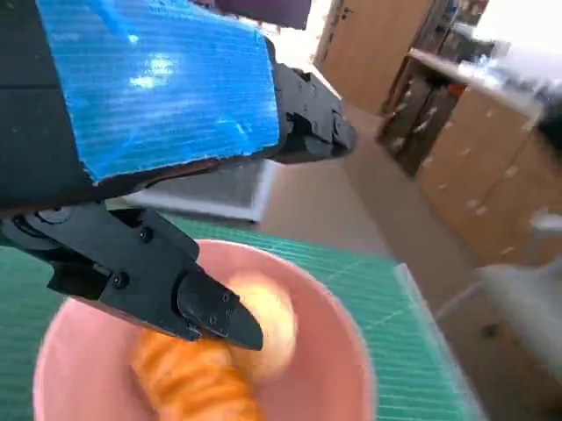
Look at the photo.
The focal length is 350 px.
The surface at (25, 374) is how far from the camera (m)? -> about 0.252 m
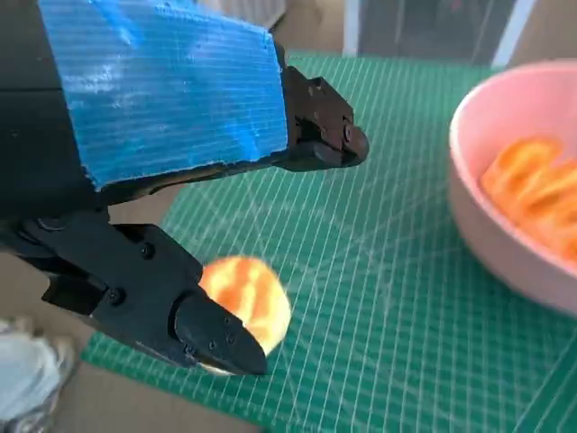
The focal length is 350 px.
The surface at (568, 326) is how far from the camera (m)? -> about 0.244 m
